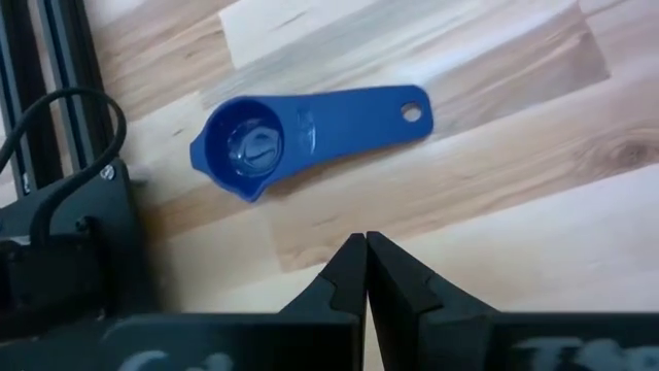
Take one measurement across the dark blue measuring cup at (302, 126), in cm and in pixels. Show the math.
True size ~ 13.1 cm
Edge pixels: (194, 168), (414, 85)
Apparent size = sqrt((414 - 194)**2 + (168 - 85)**2) = 235 px
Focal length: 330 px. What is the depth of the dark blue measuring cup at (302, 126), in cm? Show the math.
Depth = focal length * true size / apparent size = 330 * 13.1 / 235 = 18.4 cm
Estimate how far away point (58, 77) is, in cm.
23.4
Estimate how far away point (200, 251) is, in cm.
21.6
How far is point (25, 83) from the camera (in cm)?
25.0
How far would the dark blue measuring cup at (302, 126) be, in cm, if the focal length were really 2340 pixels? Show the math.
Depth = focal length * true size / apparent size = 2340 * 13.1 / 235 = 130.4 cm
